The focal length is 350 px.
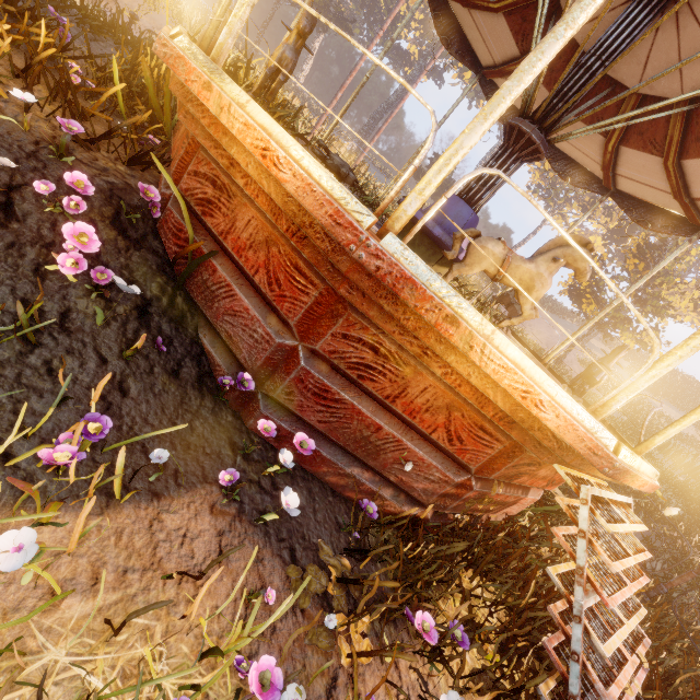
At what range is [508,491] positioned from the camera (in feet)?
11.3

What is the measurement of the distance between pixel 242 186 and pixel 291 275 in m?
0.69

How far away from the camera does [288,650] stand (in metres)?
1.79

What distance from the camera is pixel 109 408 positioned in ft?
6.77

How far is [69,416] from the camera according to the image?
1.87 meters

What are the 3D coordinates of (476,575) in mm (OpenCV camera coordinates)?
(1119, 2001, 3102)

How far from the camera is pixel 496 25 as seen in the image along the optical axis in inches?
229

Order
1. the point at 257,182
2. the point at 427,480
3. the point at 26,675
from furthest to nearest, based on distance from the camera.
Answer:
the point at 427,480, the point at 257,182, the point at 26,675

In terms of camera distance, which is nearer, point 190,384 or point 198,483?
point 198,483

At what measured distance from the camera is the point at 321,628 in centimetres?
195

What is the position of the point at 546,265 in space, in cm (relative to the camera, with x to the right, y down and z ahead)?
(149, -64, 266)

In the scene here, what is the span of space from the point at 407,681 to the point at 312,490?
51.0 inches

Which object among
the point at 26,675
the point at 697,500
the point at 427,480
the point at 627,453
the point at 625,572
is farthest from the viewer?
the point at 697,500

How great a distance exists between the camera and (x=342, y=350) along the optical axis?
2.47m

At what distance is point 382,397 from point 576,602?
179cm

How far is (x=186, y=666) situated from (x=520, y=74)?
304 centimetres

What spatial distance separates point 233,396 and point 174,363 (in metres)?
0.49

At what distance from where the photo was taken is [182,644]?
1.51 metres

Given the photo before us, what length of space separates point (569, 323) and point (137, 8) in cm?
4383

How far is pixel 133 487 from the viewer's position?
1.89 meters

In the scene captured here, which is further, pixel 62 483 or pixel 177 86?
pixel 177 86

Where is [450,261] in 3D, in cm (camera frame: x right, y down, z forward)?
(147, -129, 514)

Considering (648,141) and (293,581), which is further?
(648,141)
